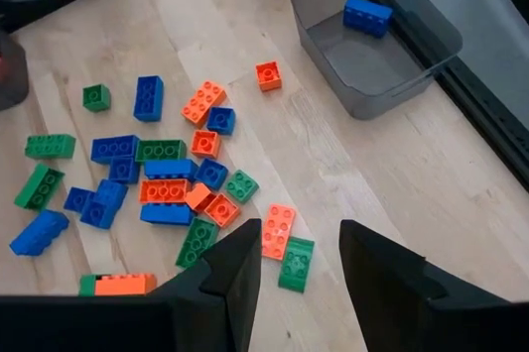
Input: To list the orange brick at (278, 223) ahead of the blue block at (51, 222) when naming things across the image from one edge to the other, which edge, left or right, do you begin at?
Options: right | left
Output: right
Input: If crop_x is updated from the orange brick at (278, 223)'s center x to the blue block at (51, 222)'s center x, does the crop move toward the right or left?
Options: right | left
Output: left
